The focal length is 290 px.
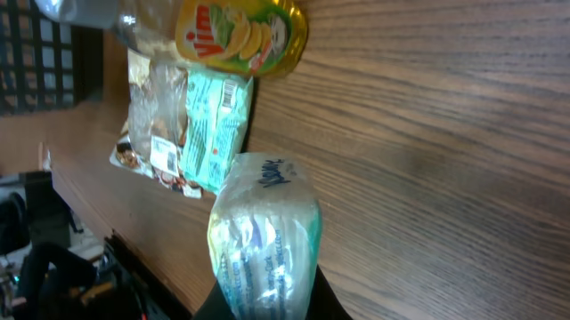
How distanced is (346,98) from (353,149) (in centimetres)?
3.9

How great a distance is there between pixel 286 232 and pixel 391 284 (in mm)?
187

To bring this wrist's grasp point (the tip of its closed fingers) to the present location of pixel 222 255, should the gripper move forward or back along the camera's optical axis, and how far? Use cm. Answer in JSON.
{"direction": "back", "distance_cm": 2.9}

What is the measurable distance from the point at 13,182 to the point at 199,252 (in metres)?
4.58

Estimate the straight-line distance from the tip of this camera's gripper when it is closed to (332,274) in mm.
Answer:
172

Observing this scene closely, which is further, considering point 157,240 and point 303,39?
point 157,240

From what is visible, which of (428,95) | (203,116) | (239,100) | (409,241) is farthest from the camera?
(203,116)

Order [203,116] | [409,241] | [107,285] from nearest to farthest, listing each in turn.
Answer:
[409,241]
[203,116]
[107,285]

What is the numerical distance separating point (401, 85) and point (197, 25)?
0.436 feet

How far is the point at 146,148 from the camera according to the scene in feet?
1.20

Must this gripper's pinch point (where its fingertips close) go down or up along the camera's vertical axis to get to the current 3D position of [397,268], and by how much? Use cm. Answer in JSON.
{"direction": "down", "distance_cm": 4.6}

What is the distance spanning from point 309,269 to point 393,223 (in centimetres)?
16.1

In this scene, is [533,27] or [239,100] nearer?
[533,27]

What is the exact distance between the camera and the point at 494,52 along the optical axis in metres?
0.16

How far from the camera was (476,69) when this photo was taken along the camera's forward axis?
164 mm

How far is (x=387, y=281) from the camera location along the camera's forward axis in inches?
8.52

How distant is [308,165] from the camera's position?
0.25 meters

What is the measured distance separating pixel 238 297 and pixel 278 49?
0.618ft

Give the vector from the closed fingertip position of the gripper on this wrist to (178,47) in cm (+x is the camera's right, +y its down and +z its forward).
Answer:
(-5.8, -9.7, 6.5)

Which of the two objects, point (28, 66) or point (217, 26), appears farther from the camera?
point (28, 66)

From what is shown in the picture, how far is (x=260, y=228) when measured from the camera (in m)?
0.07

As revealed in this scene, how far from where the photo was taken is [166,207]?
0.41 metres

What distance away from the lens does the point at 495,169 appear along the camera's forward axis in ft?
0.54

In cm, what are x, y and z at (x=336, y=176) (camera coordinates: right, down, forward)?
(4.3, 1.4, 23.2)

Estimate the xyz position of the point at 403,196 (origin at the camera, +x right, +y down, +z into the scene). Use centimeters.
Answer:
(8.4, 2.7, 20.1)

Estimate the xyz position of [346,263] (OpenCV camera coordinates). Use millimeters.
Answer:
(53, 87, 238)

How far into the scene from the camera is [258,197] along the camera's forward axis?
0.232ft
